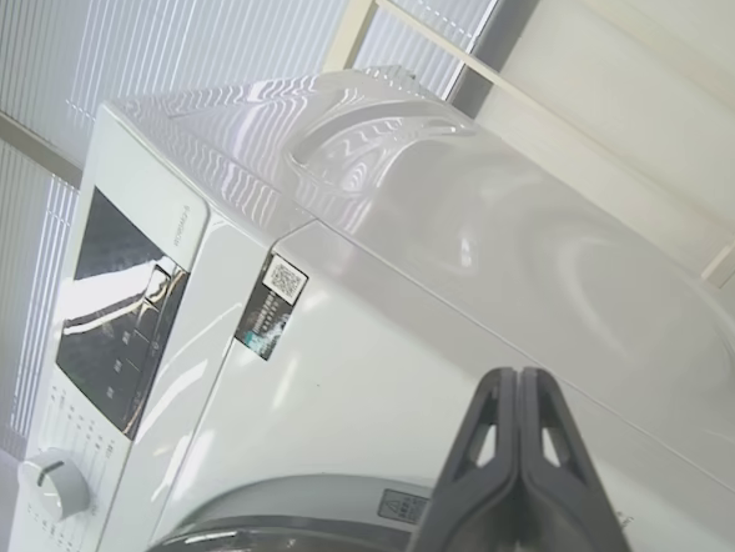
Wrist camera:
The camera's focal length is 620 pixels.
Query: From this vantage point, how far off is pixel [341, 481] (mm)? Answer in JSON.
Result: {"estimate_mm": 385}
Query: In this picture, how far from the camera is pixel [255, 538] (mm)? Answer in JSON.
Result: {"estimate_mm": 363}
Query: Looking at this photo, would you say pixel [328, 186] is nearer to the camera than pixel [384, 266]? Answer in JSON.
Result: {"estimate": false}
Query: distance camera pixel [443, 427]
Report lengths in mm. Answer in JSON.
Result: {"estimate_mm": 338}
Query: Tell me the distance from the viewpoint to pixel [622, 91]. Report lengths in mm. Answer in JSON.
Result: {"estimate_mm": 1118}
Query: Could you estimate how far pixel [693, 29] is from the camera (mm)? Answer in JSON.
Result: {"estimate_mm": 1011}
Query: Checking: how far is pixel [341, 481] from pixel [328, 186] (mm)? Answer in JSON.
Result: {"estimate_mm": 195}
